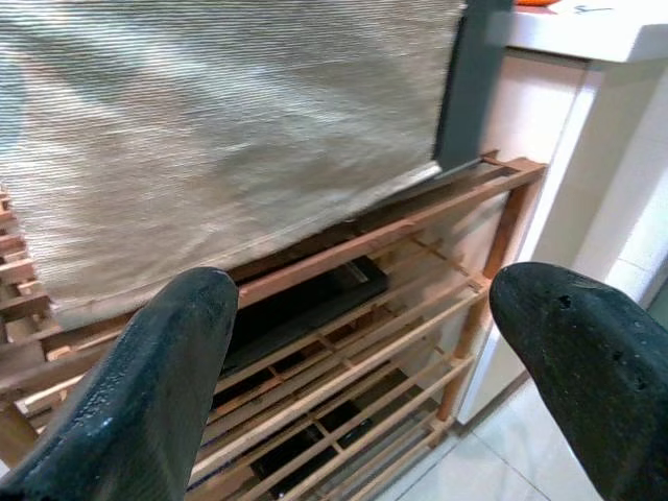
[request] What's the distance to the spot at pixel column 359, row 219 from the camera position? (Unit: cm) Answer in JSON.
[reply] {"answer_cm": 37.5}
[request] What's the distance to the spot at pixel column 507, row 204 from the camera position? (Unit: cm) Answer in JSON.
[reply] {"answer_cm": 56.5}
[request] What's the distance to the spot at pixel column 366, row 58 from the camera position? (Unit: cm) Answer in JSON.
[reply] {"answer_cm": 28.4}
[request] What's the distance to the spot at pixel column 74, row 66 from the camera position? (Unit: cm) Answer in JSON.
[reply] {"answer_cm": 19.3}
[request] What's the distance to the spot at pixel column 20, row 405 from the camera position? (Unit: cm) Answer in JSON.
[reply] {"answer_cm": 25.6}
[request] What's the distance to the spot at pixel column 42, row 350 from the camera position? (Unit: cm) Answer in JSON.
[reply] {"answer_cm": 25.4}
